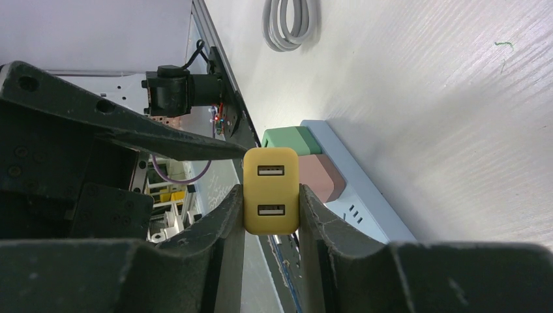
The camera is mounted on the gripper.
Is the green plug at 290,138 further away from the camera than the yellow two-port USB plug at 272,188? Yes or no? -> yes
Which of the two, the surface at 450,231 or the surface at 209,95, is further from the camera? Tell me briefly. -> The surface at 209,95 is the farther one.
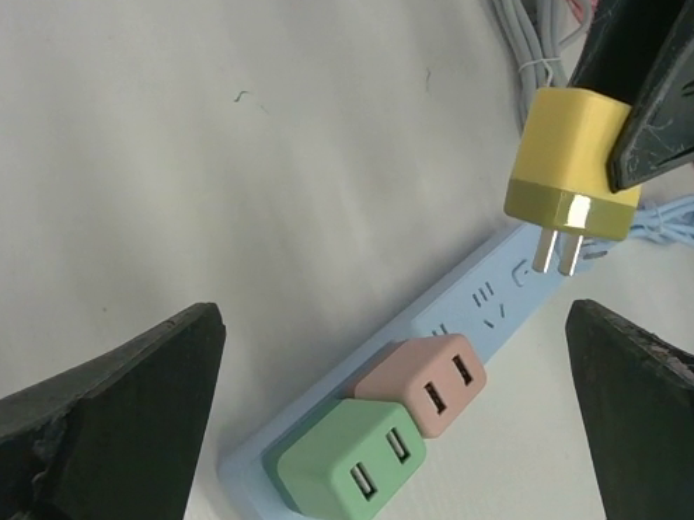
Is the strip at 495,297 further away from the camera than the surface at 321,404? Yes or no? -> yes
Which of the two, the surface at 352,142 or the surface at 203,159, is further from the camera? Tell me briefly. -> The surface at 352,142 is the farther one.
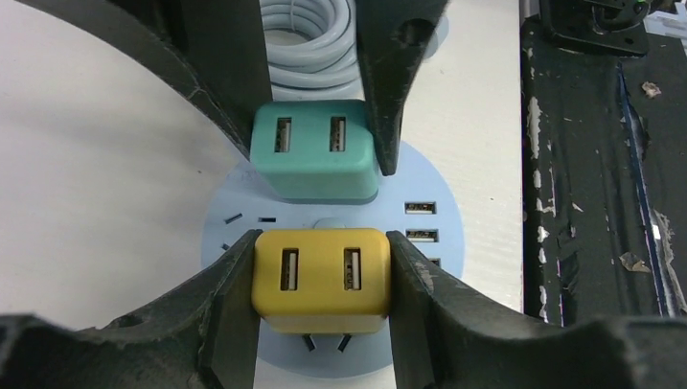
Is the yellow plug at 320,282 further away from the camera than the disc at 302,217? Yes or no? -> no
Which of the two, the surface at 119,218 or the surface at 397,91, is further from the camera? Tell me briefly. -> The surface at 119,218 is the farther one.
